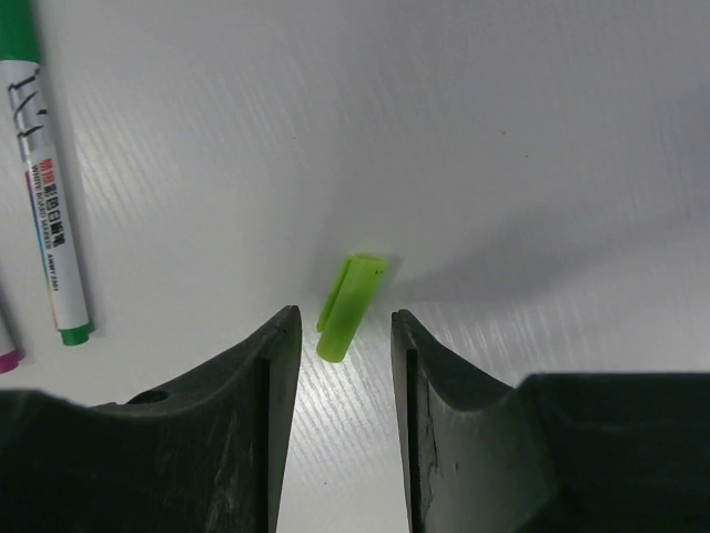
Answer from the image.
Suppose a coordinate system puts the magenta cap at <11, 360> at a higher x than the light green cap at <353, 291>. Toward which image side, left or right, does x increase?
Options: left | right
left
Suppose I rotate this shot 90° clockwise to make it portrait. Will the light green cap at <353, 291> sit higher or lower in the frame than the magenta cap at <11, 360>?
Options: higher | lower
lower
